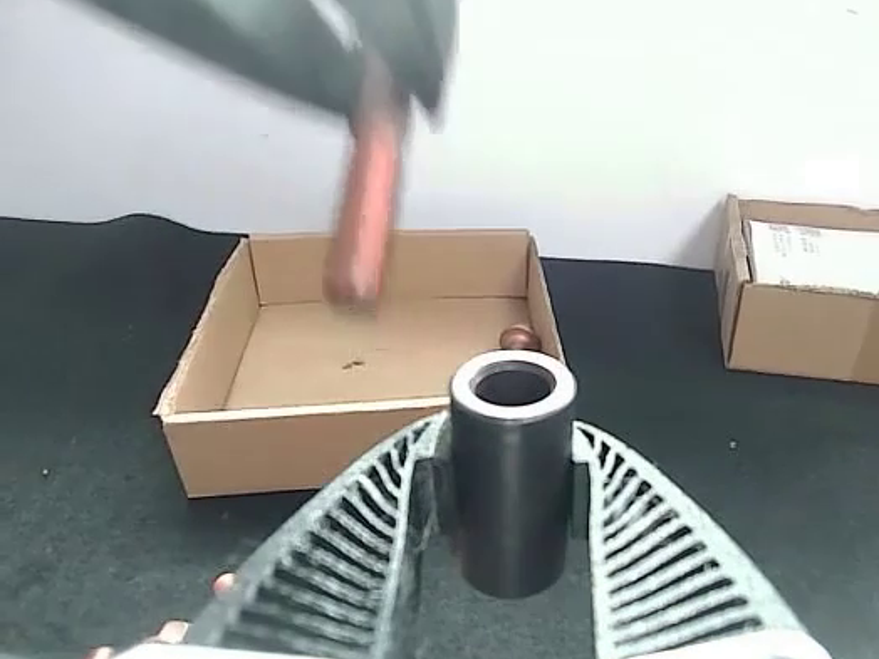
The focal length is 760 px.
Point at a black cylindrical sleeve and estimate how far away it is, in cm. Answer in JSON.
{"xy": [512, 507], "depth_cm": 12.2}
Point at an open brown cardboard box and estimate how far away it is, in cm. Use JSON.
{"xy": [301, 440], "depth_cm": 30.1}
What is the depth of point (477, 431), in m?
0.12
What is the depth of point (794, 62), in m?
0.43
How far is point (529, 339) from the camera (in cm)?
38.2
